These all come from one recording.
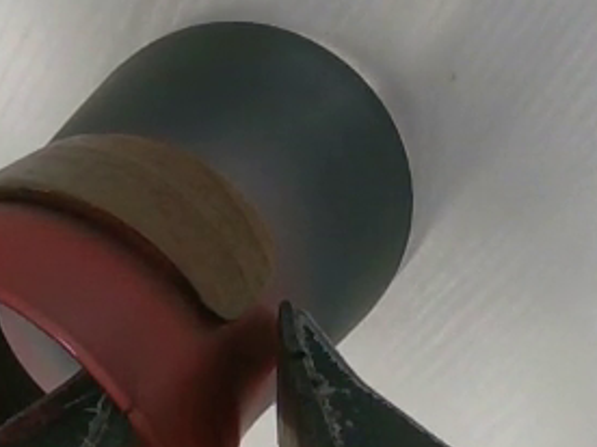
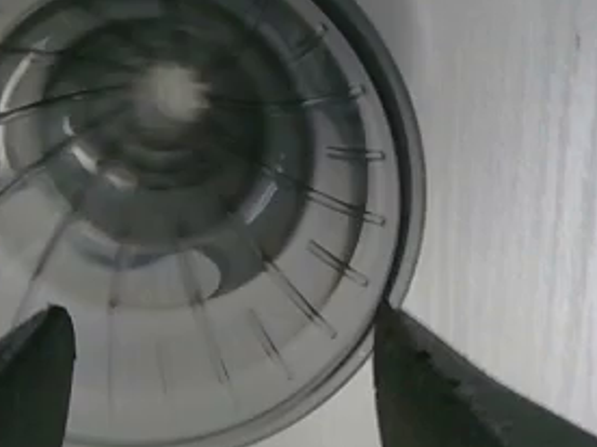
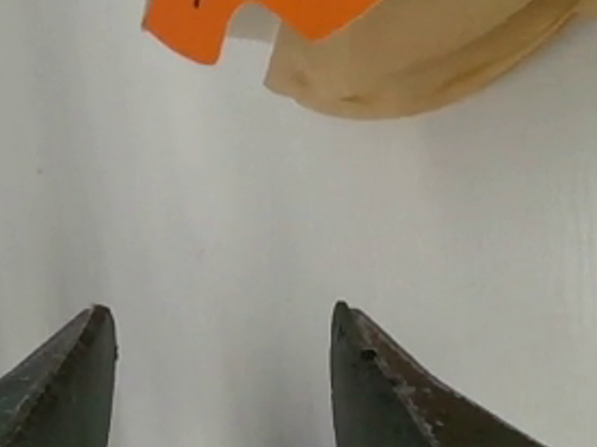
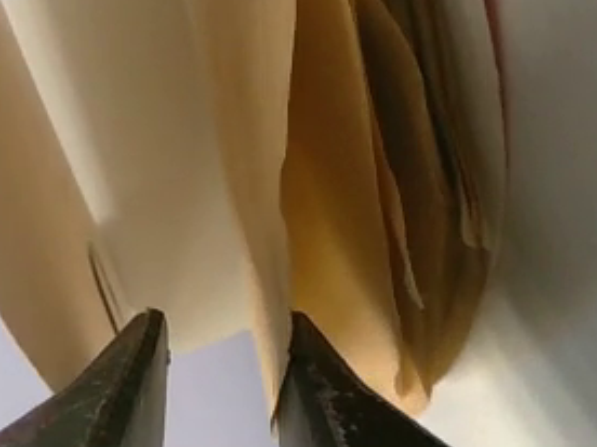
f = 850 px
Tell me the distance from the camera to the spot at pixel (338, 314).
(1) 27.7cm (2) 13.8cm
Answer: (2) 13.8cm
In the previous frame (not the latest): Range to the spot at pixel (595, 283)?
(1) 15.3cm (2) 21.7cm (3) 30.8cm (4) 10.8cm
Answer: (2) 21.7cm
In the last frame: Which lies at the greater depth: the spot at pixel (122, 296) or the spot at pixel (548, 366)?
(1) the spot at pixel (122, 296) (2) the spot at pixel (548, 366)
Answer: (1) the spot at pixel (122, 296)
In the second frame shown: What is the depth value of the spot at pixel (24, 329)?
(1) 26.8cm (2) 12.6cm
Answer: (2) 12.6cm
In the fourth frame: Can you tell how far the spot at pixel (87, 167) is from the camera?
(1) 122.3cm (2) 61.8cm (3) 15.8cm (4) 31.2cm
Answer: (3) 15.8cm
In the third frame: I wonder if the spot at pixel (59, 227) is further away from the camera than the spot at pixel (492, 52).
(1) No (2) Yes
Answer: (2) Yes
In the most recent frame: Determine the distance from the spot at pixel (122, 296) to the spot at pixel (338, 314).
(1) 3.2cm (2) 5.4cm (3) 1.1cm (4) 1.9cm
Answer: (2) 5.4cm
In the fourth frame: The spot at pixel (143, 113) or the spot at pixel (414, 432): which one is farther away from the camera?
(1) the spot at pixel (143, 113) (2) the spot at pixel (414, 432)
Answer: (1) the spot at pixel (143, 113)
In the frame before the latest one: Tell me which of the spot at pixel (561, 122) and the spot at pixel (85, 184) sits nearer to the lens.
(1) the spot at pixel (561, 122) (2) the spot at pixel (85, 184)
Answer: (1) the spot at pixel (561, 122)
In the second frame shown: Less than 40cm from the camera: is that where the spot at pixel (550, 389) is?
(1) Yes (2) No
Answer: (1) Yes
